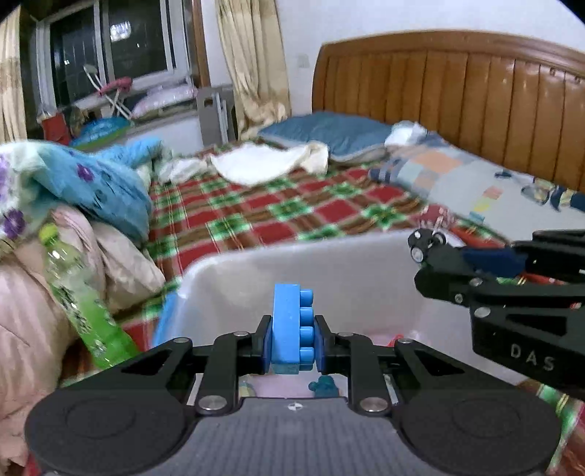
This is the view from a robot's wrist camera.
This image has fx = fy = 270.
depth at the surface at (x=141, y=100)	169.0cm
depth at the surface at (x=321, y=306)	28.5cm
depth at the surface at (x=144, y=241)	50.6cm
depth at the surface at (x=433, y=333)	27.2cm
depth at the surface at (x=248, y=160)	91.6cm
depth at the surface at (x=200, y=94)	158.2cm
